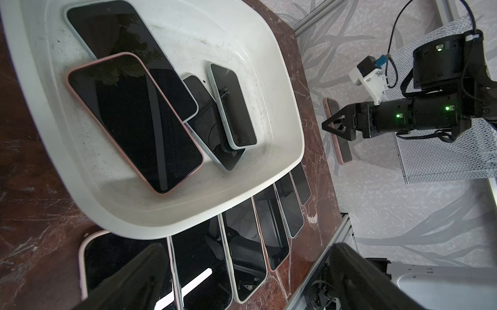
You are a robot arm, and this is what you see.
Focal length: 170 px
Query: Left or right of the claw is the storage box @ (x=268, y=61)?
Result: right
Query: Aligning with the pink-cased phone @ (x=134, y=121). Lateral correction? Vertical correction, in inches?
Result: left 4.9 inches, then up 1.3 inches
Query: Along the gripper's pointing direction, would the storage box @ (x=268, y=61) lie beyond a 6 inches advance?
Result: yes
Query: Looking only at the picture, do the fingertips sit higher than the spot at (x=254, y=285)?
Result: yes
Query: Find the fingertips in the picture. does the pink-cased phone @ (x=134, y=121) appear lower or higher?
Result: higher
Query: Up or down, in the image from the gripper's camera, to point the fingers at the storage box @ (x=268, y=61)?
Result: up
